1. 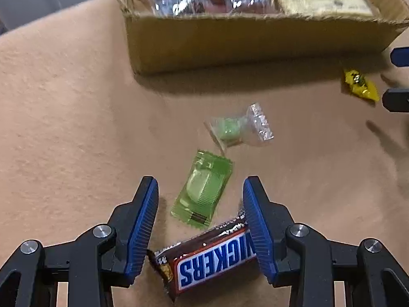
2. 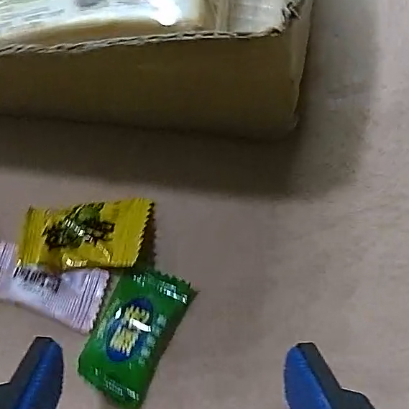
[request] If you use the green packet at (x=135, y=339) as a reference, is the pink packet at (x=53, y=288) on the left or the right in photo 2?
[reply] left
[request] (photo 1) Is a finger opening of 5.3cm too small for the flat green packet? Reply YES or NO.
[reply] NO
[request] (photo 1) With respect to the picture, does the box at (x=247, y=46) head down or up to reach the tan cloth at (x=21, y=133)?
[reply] down
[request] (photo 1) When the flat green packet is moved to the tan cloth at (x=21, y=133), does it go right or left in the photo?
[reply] left
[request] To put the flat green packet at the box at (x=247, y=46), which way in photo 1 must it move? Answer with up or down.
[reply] up
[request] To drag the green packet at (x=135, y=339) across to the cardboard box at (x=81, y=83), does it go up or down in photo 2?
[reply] up
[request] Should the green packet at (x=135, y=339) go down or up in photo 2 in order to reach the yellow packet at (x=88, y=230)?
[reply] up
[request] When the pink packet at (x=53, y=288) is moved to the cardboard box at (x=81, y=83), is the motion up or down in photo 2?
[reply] up
